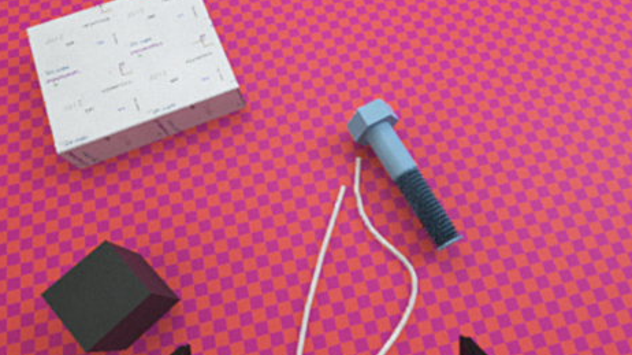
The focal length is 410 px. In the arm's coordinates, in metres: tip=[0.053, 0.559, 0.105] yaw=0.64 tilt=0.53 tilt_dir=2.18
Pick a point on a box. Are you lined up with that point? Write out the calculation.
Box: at (132, 73)
Spot straight below the gripper: (333, 345)
Offset right in the image ≈ -0.140 m
Offset up in the image ≈ 0.188 m
Image right, in the arm's axes = (cos(yaw), sin(yaw)) = (cos(0.64), sin(0.64)) = (0.802, 0.597)
Image up, in the arm's axes = (-sin(yaw), cos(yaw)) = (-0.597, 0.802)
Move = offset right × image right + offset up × image up = -0.140 × (0.802, 0.597) + 0.188 × (-0.597, 0.802) = (-0.225, 0.067) m
Target = tip + move = (0.053, 0.559) + (-0.225, 0.067) = (-0.172, 0.626) m
Distance to move = √((-0.225)² + 0.067²) = 0.235 m
Lined up (within 0.02 m)? 0.235 ≥ 0.02, so no
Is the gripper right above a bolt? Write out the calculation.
Bolt: at (402, 170)
Spot straight below the gripper: (333, 345)
Offset right in the image ≈ 0.049 m
Offset up in the image ≈ 0.109 m
Image right, in the arm's axes = (cos(yaw), sin(yaw)) = (cos(0.64), sin(0.64)) = (0.802, 0.597)
Image up, in the arm's axes = (-sin(yaw), cos(yaw)) = (-0.597, 0.802)
Move = offset right × image right + offset up × image up = 0.049 × (0.802, 0.597) + 0.109 × (-0.597, 0.802) = (-0.026, 0.117) m
Target = tip + move = (0.053, 0.559) + (-0.026, 0.117) = (0.027, 0.676) m
Distance to move = √((-0.026)² + 0.117²) = 0.120 m
Lined up (within 0.02 m)? 0.120 ≥ 0.02, so no
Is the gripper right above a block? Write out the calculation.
Block: at (110, 299)
Spot straight below the gripper: (333, 345)
Offset right in the image ≈ -0.123 m
Offset up in the image ≈ 0.028 m
Image right, in the arm's axes = (cos(yaw), sin(yaw)) = (cos(0.64), sin(0.64)) = (0.802, 0.597)
Image up, in the arm's axes = (-sin(yaw), cos(yaw)) = (-0.597, 0.802)
Move = offset right × image right + offset up × image up = -0.123 × (0.802, 0.597) + 0.028 × (-0.597, 0.802) = (-0.115, -0.051) m
Target = tip + move = (0.053, 0.559) + (-0.115, -0.051) = (-0.062, 0.508) m
Distance to move = √((-0.115)² + (-0.051)²) = 0.126 m
Lined up (within 0.02 m)? 0.126 ≥ 0.02, so no
